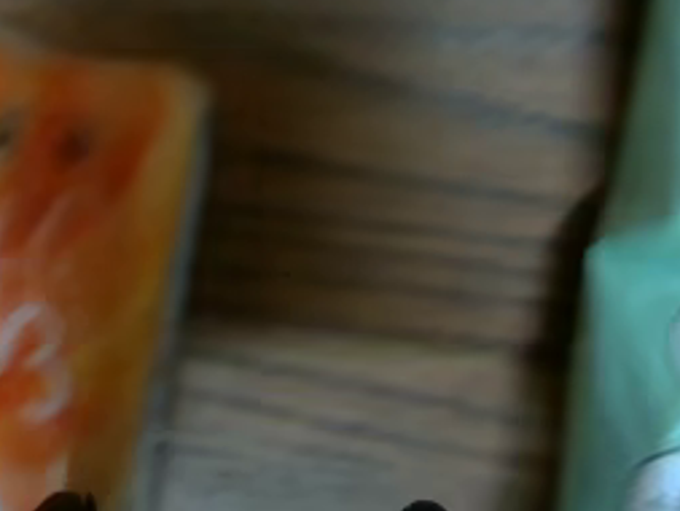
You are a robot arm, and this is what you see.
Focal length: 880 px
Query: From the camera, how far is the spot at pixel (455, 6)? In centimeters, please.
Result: 11
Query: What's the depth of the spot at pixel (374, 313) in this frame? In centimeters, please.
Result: 12
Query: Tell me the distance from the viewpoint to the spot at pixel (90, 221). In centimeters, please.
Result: 9
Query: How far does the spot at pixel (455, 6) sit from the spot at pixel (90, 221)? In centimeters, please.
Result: 5
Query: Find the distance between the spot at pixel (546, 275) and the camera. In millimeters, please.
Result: 121
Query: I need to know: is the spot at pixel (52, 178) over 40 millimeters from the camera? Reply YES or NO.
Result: YES
